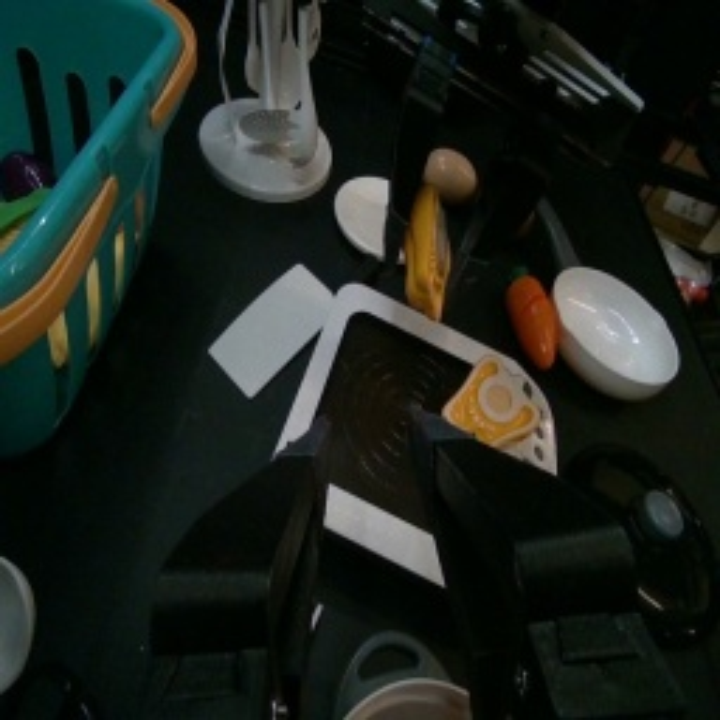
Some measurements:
point [597, 288] distance to camera: 42.7 centimeters
